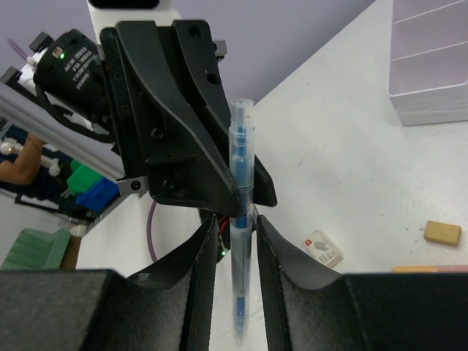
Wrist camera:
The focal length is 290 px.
Euclidean distance, fingertips → the beige eraser at [441, 233]? A rough figure will do. Reply in plain English.
Measured from the fingertips, the beige eraser at [441, 233] is 12 inches away.

What's the distance from the claw tips to the orange highlighter? A rough figure will do. Reply in plain English.
Straight-line range from the fingertips to the orange highlighter: 5 inches.

